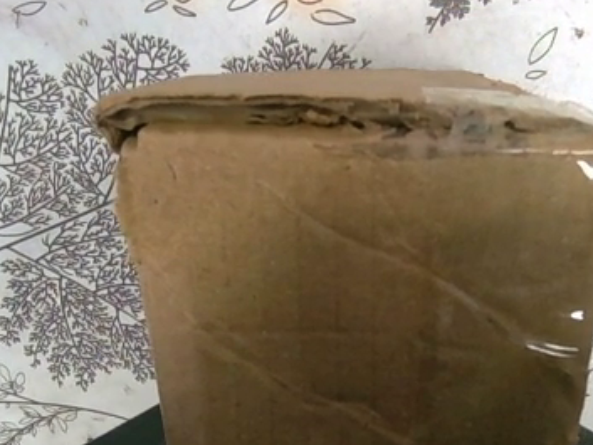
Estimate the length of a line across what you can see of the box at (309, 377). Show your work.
Physical size ≈ 5.1 cm
Opposite edges: (158, 377), (585, 377)
Size in pixels = 585 - 158 = 427 px
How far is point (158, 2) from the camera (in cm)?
14.8
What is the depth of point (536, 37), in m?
0.149
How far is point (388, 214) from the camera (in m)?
0.069
